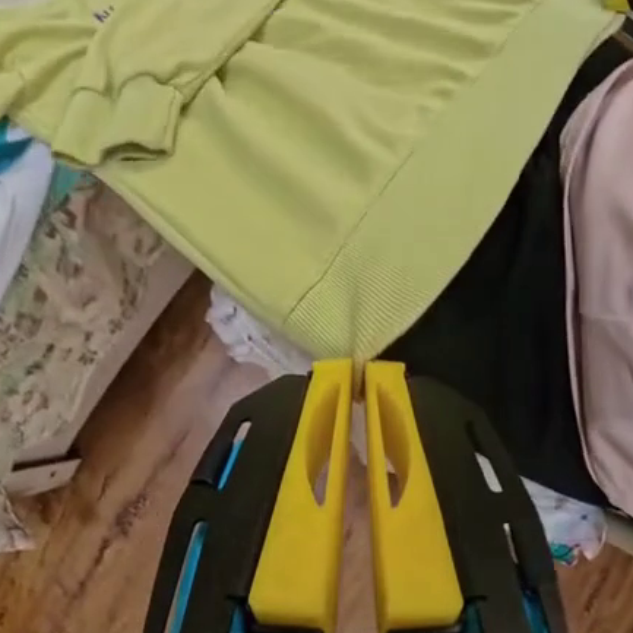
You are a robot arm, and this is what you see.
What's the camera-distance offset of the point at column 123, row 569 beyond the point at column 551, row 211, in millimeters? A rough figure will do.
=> Roughly 605 mm
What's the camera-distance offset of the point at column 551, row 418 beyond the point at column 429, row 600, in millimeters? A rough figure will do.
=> Roughly 183 mm
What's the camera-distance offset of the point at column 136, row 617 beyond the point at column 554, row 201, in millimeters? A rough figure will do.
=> Roughly 578 mm
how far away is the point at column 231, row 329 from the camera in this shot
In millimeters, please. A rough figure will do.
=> Roughly 455 mm
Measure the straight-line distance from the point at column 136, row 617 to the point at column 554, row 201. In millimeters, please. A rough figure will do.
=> Roughly 1182 mm
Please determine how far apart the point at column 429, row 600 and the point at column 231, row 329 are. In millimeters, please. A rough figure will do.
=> Roughly 416 mm
